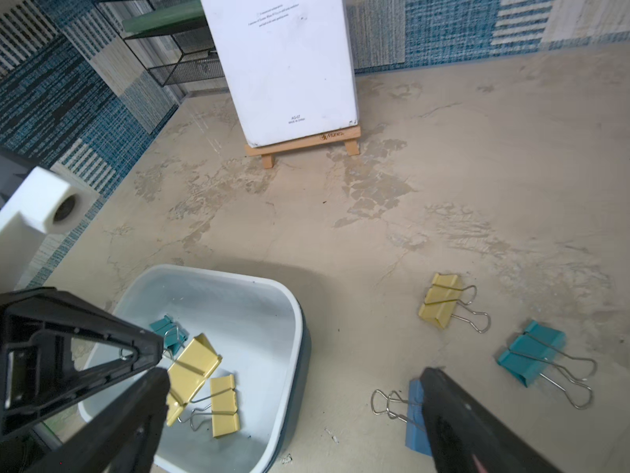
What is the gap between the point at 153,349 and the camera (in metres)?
0.163

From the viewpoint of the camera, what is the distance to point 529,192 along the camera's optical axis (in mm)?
338

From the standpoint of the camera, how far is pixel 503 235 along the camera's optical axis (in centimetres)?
32.1

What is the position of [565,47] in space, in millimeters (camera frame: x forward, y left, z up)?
(469, -410, 289)

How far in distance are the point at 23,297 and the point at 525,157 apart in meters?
0.504

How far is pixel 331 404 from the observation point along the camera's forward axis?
0.276 m

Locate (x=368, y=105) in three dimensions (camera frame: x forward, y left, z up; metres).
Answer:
(0.504, -0.098, 0.229)

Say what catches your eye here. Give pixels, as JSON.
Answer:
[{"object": "teal clip", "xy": [166, 329]}]

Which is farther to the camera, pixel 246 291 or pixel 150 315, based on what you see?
pixel 150 315

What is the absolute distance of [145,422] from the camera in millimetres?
80

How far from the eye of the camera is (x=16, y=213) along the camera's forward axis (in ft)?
0.437

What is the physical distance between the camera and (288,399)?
222 millimetres

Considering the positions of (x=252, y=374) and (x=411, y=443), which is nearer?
(x=411, y=443)

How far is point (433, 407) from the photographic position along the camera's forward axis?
0.092 m

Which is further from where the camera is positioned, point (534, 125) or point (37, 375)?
point (534, 125)

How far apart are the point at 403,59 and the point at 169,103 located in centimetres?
66.6

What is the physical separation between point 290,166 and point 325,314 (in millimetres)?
263

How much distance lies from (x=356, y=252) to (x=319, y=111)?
0.194m
